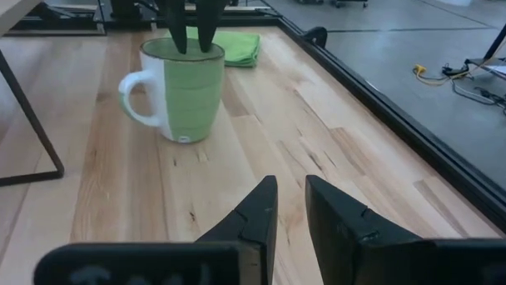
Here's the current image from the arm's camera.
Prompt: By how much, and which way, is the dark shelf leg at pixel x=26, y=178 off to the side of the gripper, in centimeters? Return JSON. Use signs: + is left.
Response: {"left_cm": 25.0}

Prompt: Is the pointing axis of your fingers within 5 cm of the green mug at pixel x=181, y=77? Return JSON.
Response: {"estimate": false}

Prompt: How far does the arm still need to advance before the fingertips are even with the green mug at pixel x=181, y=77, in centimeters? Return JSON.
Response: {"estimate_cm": 17.0}

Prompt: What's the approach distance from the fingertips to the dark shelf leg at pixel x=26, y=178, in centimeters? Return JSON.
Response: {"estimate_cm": 14.0}

